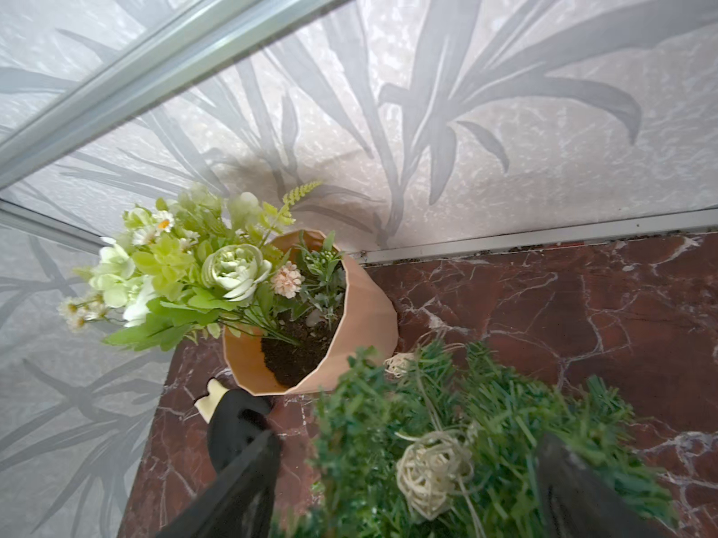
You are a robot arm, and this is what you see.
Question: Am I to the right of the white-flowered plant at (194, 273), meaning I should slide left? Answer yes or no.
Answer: Yes

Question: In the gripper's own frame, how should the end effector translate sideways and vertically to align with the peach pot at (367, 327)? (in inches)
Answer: Left: 1.9 inches / down: 5.5 inches

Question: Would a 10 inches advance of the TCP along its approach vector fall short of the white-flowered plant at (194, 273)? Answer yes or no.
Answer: No

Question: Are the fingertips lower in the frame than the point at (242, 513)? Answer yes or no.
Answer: No

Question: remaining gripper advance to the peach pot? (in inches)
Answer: 9.6 inches

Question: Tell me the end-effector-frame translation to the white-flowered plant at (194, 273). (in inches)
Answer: Left: 7.5 inches / down: 1.4 inches / forward: 7.1 inches

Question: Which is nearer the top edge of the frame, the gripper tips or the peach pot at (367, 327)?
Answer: The peach pot at (367, 327)

